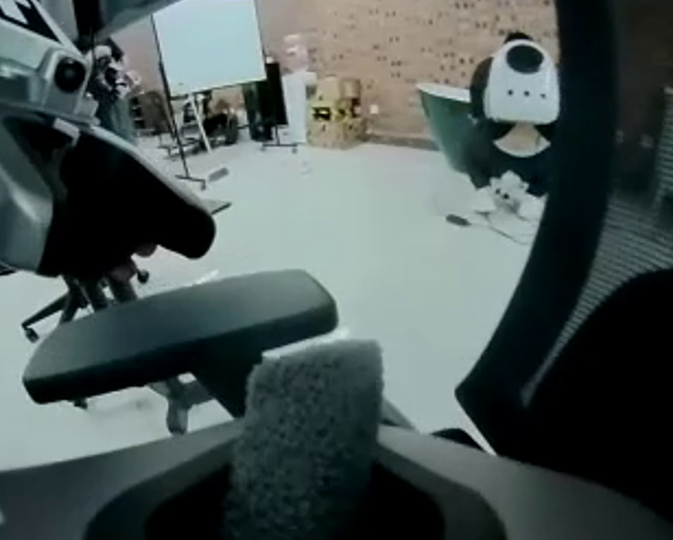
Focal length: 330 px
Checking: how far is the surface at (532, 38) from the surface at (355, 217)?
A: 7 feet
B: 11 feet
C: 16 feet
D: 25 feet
A
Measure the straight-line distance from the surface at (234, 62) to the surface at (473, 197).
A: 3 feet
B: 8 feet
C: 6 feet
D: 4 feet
B
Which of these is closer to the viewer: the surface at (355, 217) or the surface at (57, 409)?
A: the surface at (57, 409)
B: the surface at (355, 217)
A
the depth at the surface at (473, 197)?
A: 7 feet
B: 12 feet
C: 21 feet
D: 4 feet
A
